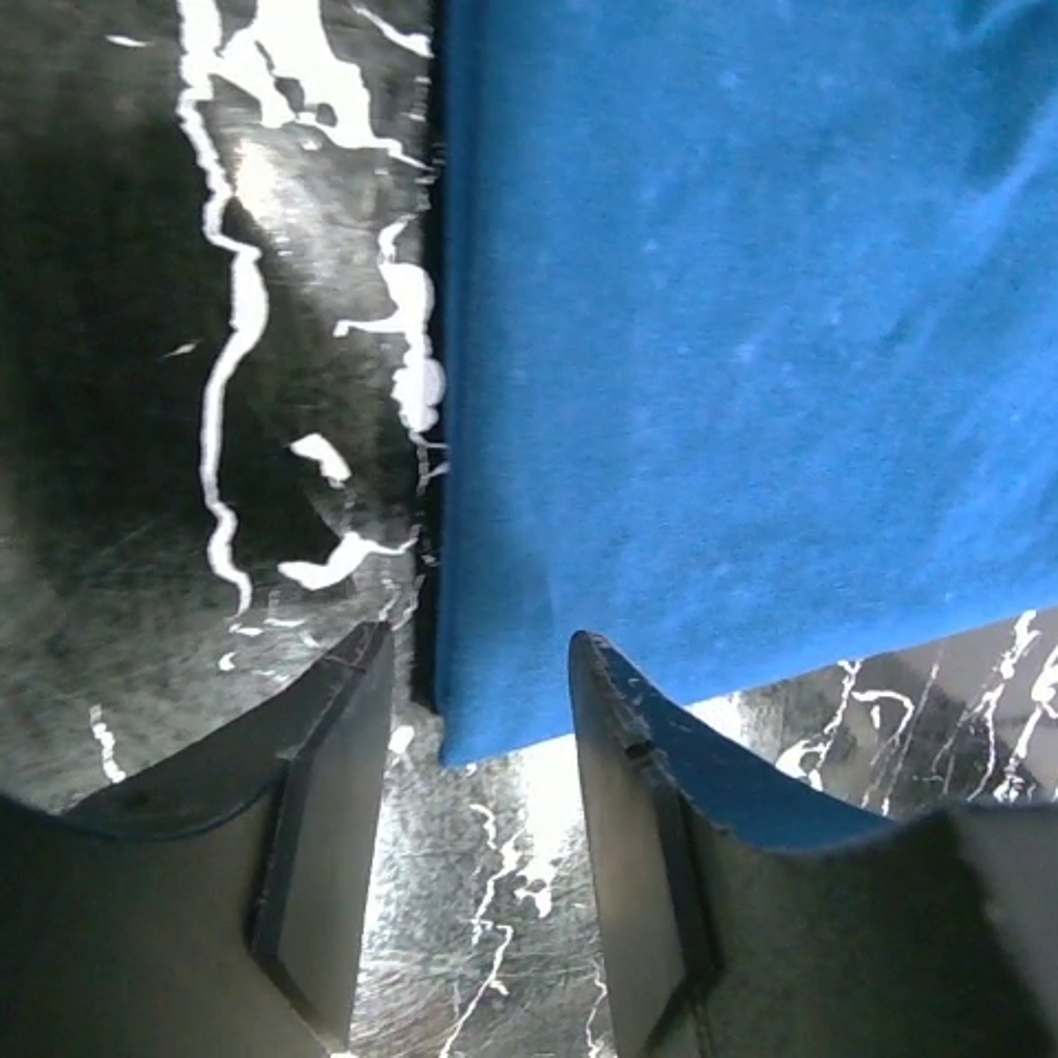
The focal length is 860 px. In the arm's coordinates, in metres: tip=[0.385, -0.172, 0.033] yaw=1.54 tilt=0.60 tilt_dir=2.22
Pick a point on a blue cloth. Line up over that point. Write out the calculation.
Blue cloth: at (821, 292)
Where the gripper would land: (456, 618)
Error right in the picture ≈ 0.070 m
Error up in the picture ≈ 0.053 m
Picture right, in the arm's axes = (cos(yaw), sin(yaw)) = (cos(1.54), sin(1.54)) = (0.031, 1.000)
Picture up, in the arm's axes = (-sin(yaw), cos(yaw)) = (-1.000, 0.031)
Move = error right × picture right + error up × picture up = 0.070 × (0.031, 1.000) + 0.053 × (-1.000, 0.031) = (-0.051, 0.072) m
Goal = tip + move = (0.385, -0.172) + (-0.051, 0.072) = (0.334, -0.100) m
Length of the move = √((-0.051)² + 0.072²) = 0.088 m
Lined up before the move (within 0.02 m)? 0.088 ≥ 0.02, so no
